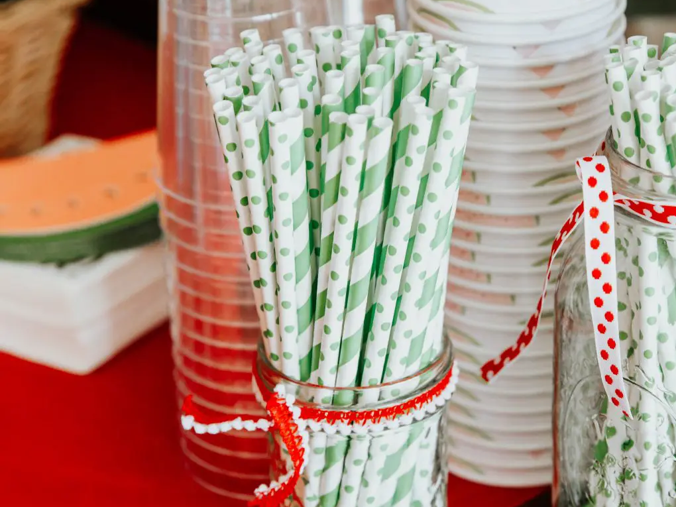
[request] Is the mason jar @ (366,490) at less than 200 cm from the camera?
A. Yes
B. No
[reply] A
